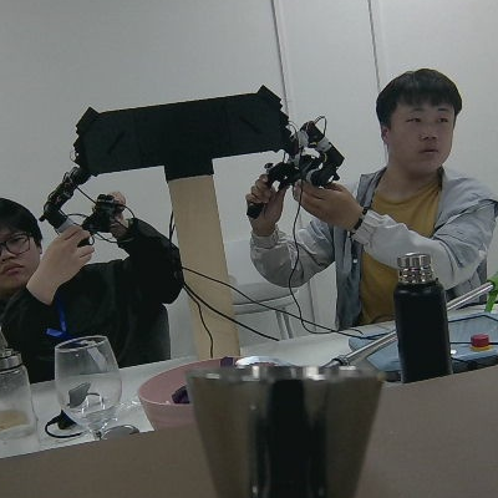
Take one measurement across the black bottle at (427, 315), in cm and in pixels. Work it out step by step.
Actual size: about 6.7 cm
Opposite edges: (395, 319), (445, 313)
Size in pixels = sqrt((445 - 395)^2 + (319 - 313)^2) = 50 px
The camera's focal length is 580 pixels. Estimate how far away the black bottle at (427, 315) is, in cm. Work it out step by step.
Distance = focal length * actual size / size in pixels = 580 * 6.7 / 50 = 77.7 cm
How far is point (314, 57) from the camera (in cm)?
247.2
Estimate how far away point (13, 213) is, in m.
1.412
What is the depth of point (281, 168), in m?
1.225
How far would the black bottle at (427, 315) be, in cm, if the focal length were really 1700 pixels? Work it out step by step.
Distance = focal length * actual size / size in pixels = 1700 * 6.7 / 50 = 227.8 cm
